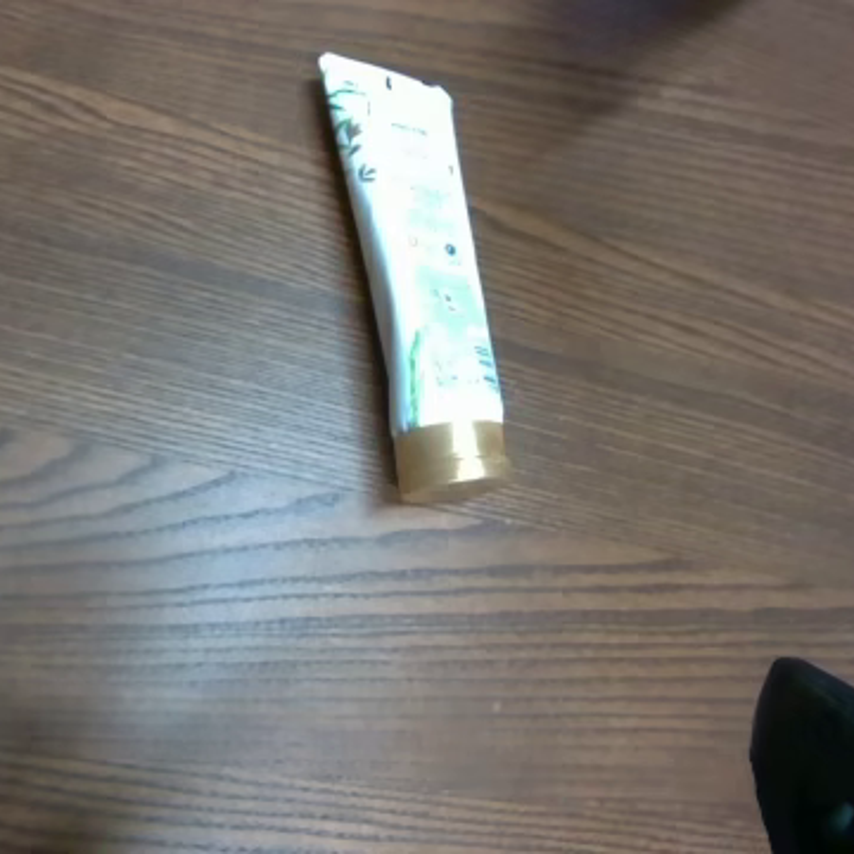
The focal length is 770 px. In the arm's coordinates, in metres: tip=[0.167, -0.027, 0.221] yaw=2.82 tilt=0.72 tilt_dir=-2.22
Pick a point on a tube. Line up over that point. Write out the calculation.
Tube: pixel (390, 110)
Spot straight below the gripper: (176, 630)
Offset right in the picture ≈ 0.083 m
Offset up in the picture ≈ 0.235 m
Picture right, in the arm's axes = (cos(yaw), sin(yaw)) = (cos(2.82), sin(2.82)) = (-0.949, 0.316)
Picture up, in the arm's axes = (-sin(yaw), cos(yaw)) = (-0.316, -0.949)
Move = offset right · picture right + offset up · picture up = 0.083 · (-0.949, 0.316) + 0.235 · (-0.316, -0.949) = (-0.153, -0.197) m
Goal = tip + move = (0.167, -0.027) + (-0.153, -0.197) = (0.014, -0.224) m
Distance to move = √((-0.153)² + (-0.197)²) = 0.249 m
Lined up to begin with (within 0.02 m)? 0.249 ≥ 0.02, so no
